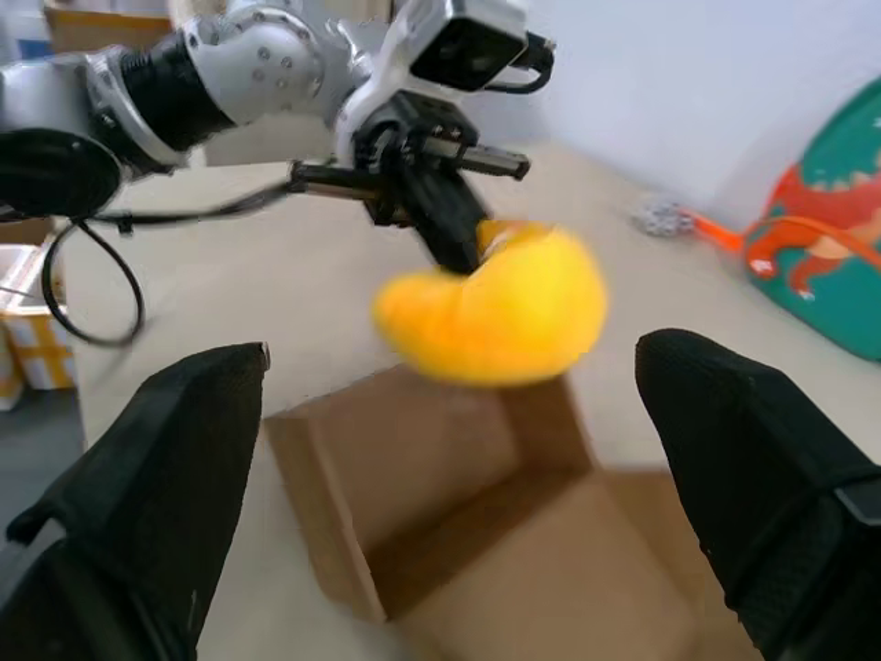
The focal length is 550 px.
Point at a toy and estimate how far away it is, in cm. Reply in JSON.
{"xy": [501, 316], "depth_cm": 16.7}
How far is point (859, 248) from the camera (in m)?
0.505
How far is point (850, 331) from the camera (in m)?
0.518
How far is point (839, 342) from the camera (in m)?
0.527
